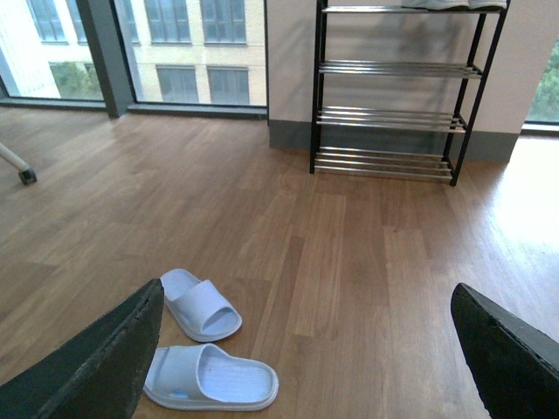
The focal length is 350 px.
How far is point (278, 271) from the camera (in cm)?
84.0
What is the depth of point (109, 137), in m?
1.623
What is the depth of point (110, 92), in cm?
181.3
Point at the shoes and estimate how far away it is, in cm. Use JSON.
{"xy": [202, 304], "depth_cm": 67.7}
